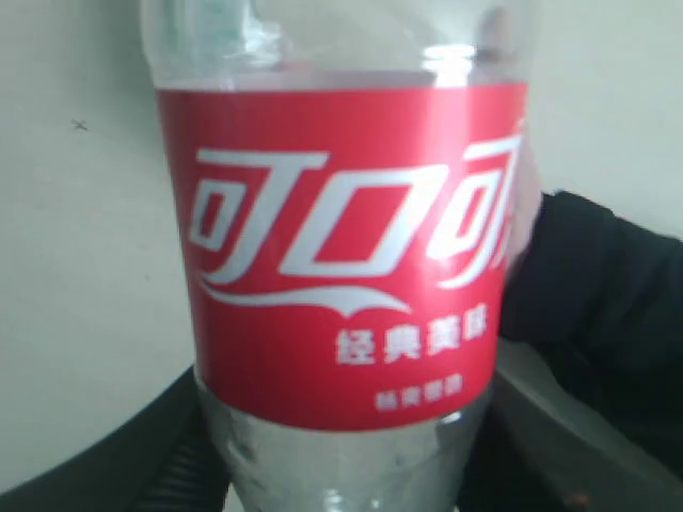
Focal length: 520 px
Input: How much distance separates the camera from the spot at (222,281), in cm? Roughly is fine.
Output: Approximately 7 cm
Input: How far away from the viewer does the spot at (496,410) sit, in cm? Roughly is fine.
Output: Approximately 9 cm
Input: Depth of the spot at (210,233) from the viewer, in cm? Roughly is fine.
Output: Approximately 7 cm
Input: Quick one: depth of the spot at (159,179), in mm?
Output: Approximately 343 mm
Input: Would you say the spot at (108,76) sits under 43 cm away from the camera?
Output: Yep
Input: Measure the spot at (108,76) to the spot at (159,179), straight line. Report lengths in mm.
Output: Approximately 73 mm
